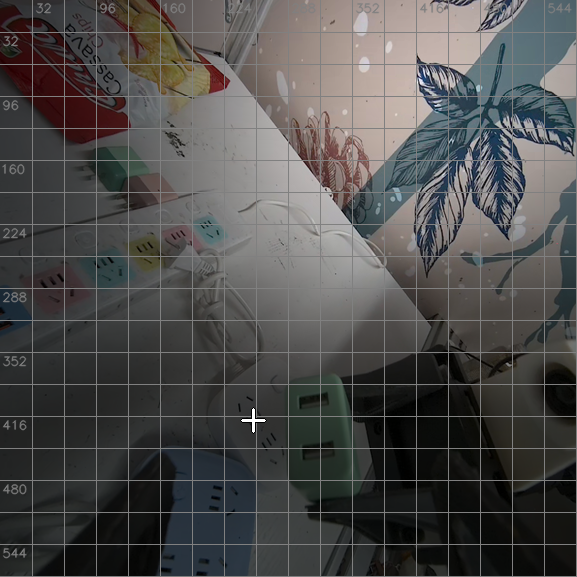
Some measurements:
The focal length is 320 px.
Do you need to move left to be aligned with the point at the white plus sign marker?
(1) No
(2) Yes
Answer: (2) Yes
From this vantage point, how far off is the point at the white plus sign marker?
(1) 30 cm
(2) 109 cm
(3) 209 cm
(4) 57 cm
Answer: (1) 30 cm
